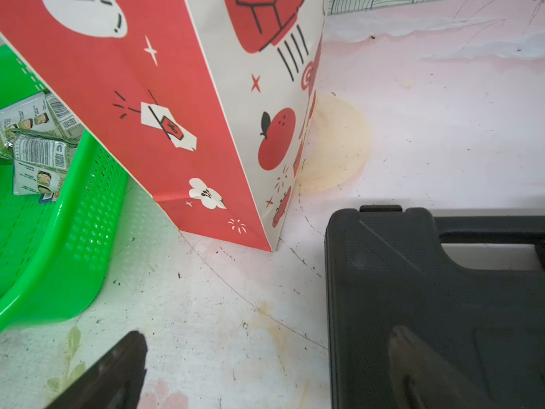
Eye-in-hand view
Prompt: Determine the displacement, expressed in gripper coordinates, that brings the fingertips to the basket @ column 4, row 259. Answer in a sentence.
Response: Using the gripper's own axes, the move from the fingertips to the basket @ column 4, row 259 is 29.2cm to the left, 10.2cm down and 16.2cm forward.

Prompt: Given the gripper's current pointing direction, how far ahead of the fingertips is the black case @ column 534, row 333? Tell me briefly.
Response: 2.7cm in the pointing direction.

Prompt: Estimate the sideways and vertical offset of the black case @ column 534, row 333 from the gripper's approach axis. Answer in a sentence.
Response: It's 13.8cm to the right and 3.0cm down in the gripper's frame.

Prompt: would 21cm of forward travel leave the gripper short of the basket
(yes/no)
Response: no

